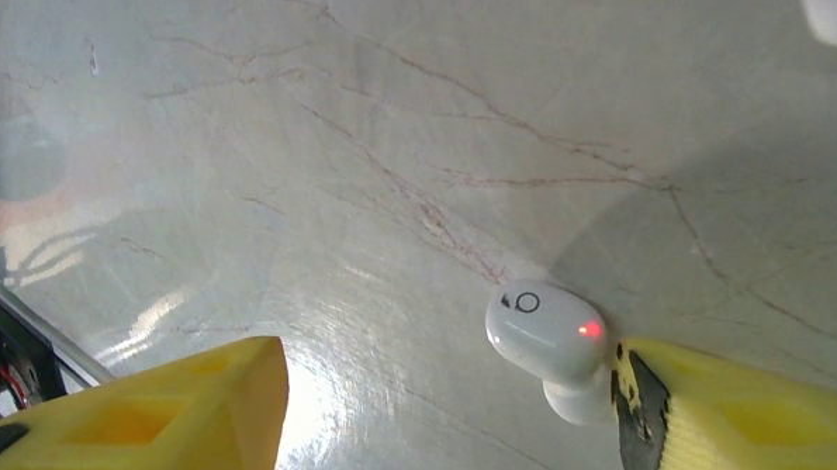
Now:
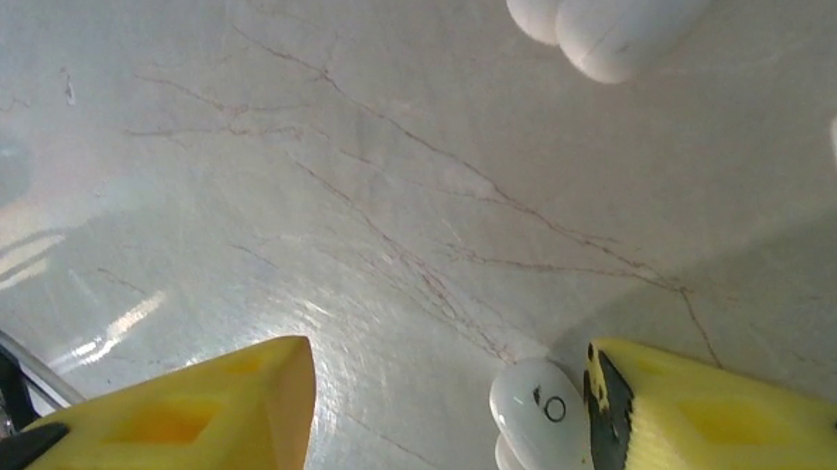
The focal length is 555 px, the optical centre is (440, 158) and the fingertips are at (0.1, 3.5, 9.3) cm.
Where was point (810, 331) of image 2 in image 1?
[798, 216]
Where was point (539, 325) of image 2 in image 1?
[534, 244]
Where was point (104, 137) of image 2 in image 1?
[126, 103]
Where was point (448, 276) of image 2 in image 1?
[445, 203]
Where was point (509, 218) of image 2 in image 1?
[502, 135]
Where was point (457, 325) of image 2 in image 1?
[456, 254]
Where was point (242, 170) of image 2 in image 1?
[251, 120]
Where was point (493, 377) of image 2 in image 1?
[490, 300]
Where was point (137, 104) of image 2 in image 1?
[154, 66]
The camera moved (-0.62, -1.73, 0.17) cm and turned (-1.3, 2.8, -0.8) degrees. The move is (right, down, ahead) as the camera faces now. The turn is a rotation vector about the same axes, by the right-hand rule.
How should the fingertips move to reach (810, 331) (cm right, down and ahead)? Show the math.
Match in image 1: (798, 216)
Lens distortion: small
Without the rotation = (798, 216) rotated by (1.3, -2.8, 0.8) degrees = (759, 206)
Shift in y = 206 - 331 = -125 px
Pixels from centre = 206 - 158 = 48 px
Depth = (focal length * move down - pixels from centre * move ahead) / shift = (555 * (-1.73) - 48 * 0.17) / (-125) = (-960.15 - 8.16) / (-125) = -968.31 / (-125) = 7.7 cm
Right of the camera = (x - centre x) * depth / focal length = (810 - 440) * 7.7 / 555 = 5.1 cm
Down from the camera = (y - centre y) * depth / focal length = (331 - 158) * 7.7 / 555 = 2.4 cm
From the fingertips = (right, down, depth) - fingertips = (5.1, 2.4, 7.7) - (0.1, 3.5, 9.3) = (5.0, -1.1, -1.6) cm
Between the fingers? no
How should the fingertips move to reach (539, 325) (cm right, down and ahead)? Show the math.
Match in image 1: (534, 244)
Lens distortion: small
Without the rotation = (534, 244) rotated by (1.3, -2.8, 0.8) degrees = (505, 232)
Shift in y = 232 - 325 = -93 px
Pixels from centre = 232 - 158 = 74 px
Depth = (focal length * move down - pixels from centre * move ahead) / shift = (555 * (-1.73) - 74 * 0.17) / (-93) = (-960.15 - 12.58) / (-93) = -972.73 / (-93) = 10.5 cm
Right of the camera = (x - centre x) * depth / focal length = (539 - 440) * 10.5 / 555 = 1.9 cm
Down from the camera = (y - centre y) * depth / focal length = (325 - 158) * 10.5 / 555 = 3.2 cm
From the fingertips = (right, down, depth) - fingertips = (1.9, 3.2, 10.5) - (0.1, 3.5, 9.3) = (1.8, -0.3, 1.2) cm
Between the fingers? maybe
